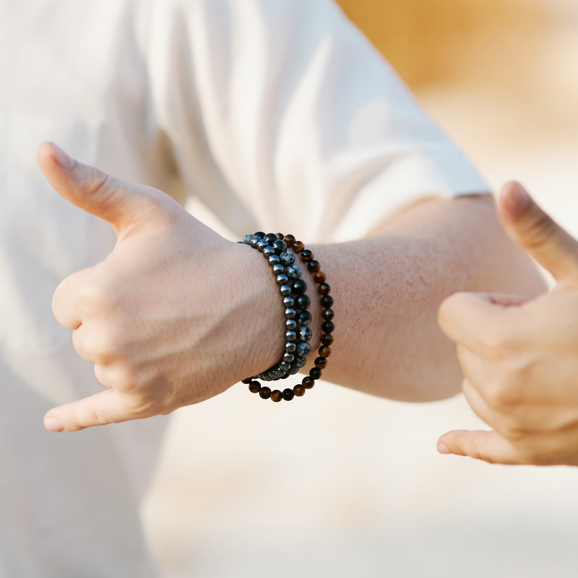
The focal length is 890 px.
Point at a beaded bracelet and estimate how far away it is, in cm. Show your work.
Location: (303, 305)
Opposite edges: (289, 400), (311, 251)
Span in pixels = sqrt((311 - 289)^2 + (400 - 251)^2) = 151 px
Physical span: about 6.5 cm
Depth = focal length * physical span / span in pixels = 890 * 6.5 / 151 = 38.3 cm
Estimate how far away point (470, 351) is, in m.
0.334
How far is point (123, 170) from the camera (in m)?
0.493
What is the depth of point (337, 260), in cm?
40.7
